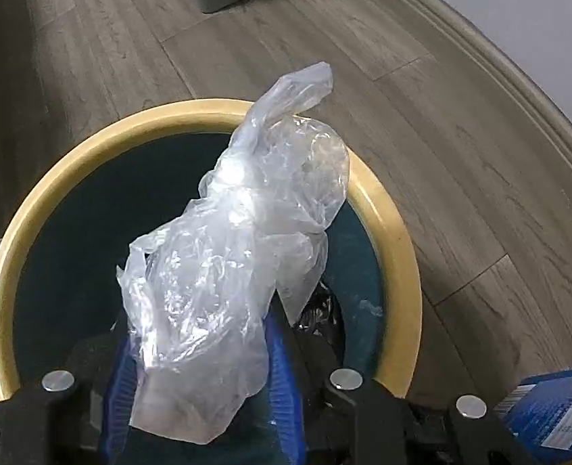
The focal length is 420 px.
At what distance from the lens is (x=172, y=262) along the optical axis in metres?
0.107

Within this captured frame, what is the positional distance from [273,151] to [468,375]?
40.5cm

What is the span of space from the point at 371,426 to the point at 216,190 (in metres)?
0.074

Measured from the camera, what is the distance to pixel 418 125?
53.5cm

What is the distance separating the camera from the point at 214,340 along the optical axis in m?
0.098

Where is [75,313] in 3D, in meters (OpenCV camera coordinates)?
(-0.158, 0.065, 0.285)

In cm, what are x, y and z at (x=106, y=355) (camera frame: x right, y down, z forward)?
(-3.9, 2.8, 8.5)

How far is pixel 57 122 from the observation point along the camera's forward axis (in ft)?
2.042

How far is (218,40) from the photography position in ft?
2.106

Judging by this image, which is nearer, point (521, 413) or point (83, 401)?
point (83, 401)

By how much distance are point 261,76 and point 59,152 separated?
350 millimetres

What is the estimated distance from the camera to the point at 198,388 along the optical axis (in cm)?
10.1

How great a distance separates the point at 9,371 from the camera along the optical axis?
0.664ft

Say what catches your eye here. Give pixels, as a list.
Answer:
- clear plastic bag (242,260)

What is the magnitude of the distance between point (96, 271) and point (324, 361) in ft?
0.862

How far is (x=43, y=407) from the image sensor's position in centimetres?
6.2

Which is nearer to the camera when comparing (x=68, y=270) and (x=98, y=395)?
(x=98, y=395)

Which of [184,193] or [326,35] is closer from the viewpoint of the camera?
[184,193]
